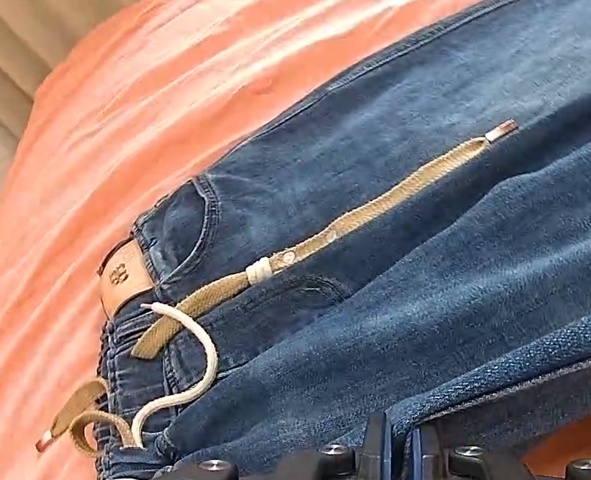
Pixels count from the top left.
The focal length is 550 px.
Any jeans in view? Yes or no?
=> Yes.
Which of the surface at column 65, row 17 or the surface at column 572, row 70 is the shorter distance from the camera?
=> The surface at column 572, row 70.
